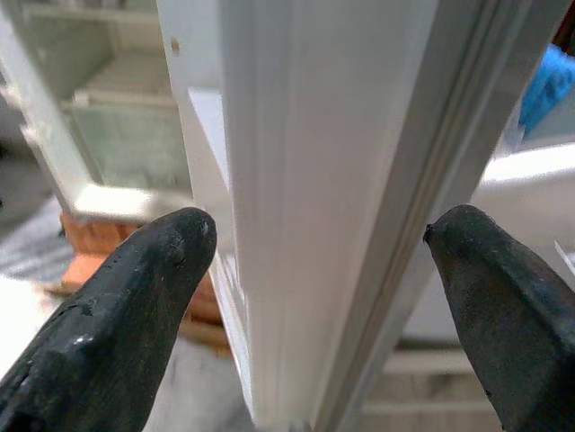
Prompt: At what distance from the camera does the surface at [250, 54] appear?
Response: Roughly 0.128 meters.

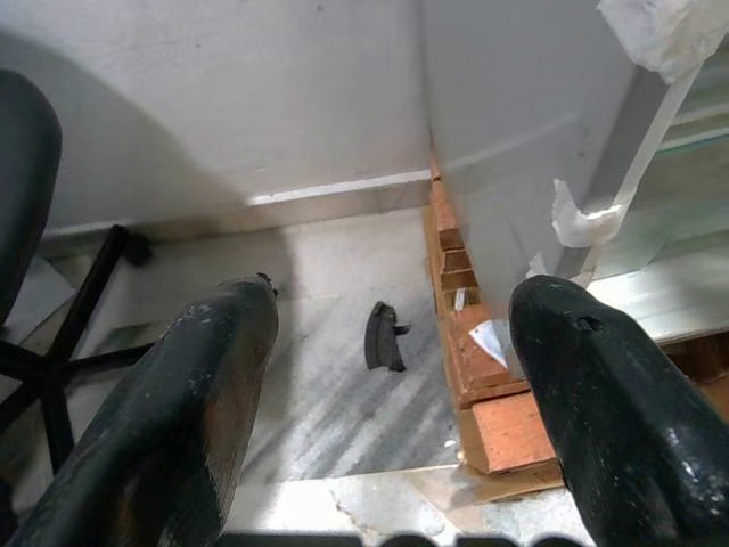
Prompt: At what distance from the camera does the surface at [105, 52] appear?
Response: Roughly 0.632 meters.

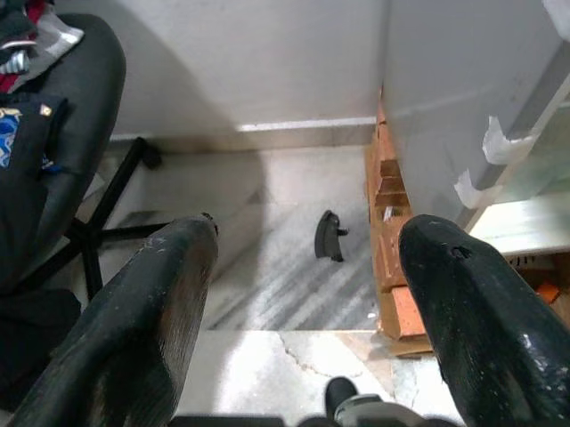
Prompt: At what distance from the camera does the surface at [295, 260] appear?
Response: Roughly 0.855 meters.

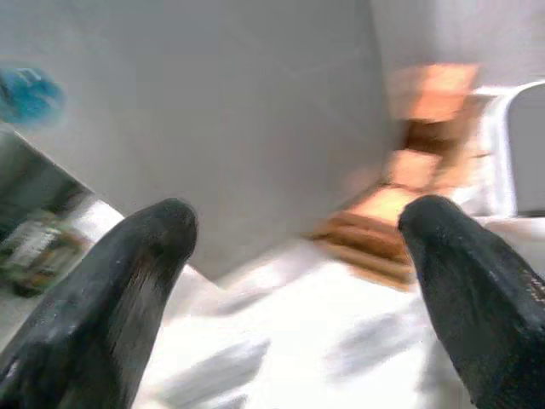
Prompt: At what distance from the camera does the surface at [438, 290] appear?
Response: Roughly 0.082 meters.

